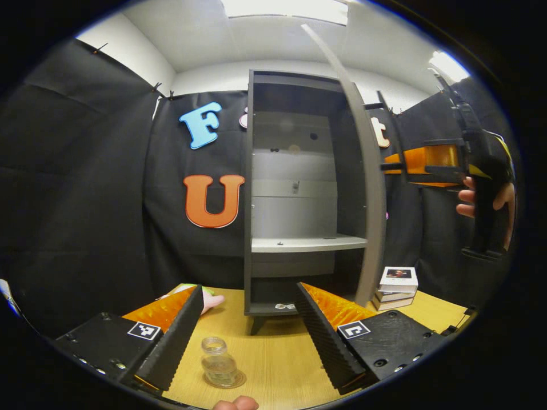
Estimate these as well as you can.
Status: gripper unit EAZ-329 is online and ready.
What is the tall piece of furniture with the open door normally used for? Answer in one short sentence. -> It is normally used for storing things on its shelves.
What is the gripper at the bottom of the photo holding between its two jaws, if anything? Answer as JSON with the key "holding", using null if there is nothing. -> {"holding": null}
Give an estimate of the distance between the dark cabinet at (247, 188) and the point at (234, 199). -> 17.6 in.
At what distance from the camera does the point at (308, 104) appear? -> 25.0 in.
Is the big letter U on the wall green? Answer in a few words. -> No, it's orange.
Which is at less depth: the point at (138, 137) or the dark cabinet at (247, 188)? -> The dark cabinet at (247, 188).
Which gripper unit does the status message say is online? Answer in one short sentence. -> The gripper unit online is EAZ-329.
